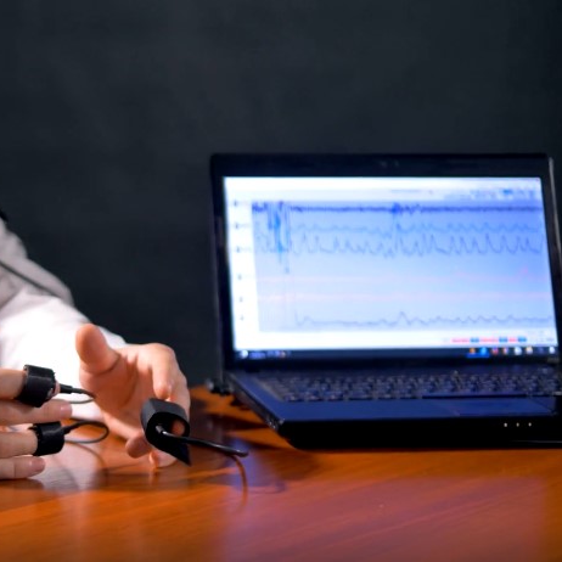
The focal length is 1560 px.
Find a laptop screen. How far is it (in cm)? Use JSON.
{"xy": [388, 268], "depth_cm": 166.1}
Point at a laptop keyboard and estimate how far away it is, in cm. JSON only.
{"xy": [432, 383], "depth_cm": 149.0}
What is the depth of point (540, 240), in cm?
167.2
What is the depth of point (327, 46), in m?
2.060
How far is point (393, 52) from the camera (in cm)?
207.8
